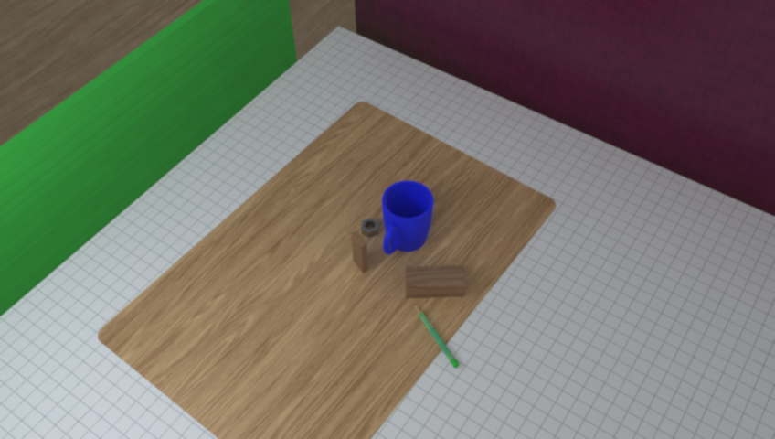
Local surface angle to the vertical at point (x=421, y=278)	90 degrees
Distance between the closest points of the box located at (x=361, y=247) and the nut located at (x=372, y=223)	4.1 centimetres
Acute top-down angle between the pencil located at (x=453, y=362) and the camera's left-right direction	60 degrees
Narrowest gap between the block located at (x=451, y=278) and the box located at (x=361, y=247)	5.6 centimetres
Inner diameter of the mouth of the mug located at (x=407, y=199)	6.7 centimetres
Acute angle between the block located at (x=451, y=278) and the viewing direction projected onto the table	90 degrees
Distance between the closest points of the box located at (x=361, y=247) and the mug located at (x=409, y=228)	2.4 centimetres
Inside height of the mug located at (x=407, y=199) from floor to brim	8.1 centimetres
